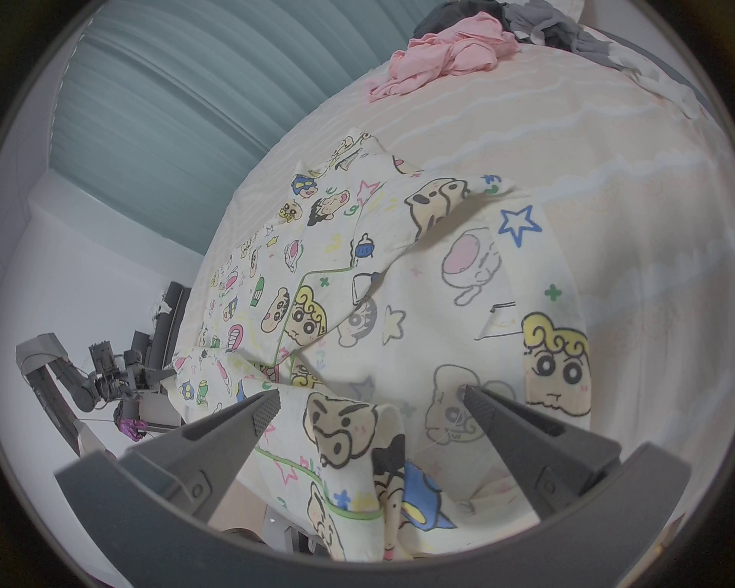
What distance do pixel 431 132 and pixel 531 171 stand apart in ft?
0.42

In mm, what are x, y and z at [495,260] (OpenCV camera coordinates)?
(72, -19, 98)

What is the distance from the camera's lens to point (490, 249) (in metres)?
0.10

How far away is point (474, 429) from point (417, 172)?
0.558 ft

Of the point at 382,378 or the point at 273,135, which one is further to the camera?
the point at 273,135

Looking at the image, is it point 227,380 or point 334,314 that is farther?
point 227,380

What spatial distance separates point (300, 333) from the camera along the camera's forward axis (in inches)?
6.01

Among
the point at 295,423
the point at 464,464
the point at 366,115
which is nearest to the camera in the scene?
the point at 464,464

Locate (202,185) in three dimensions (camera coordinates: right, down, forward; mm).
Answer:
(-1418, -938, 1254)

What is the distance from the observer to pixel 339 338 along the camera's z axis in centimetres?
14.9

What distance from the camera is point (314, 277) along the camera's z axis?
15.9 centimetres

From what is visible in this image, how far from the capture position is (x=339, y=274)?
0.517 feet

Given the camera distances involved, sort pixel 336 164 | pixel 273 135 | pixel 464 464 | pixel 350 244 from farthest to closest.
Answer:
pixel 273 135 → pixel 336 164 → pixel 350 244 → pixel 464 464

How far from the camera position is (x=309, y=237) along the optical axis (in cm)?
21.4

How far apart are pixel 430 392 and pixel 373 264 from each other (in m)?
0.09

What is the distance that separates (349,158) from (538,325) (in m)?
0.25

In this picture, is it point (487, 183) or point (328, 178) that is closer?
point (487, 183)

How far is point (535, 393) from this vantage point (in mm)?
65

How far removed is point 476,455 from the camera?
0.07 meters

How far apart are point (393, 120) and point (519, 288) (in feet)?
0.98

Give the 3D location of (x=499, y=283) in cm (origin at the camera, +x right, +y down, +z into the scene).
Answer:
(7.1, -0.6, 9.3)

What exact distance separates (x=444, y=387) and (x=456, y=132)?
225 millimetres

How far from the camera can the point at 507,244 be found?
3.71 inches
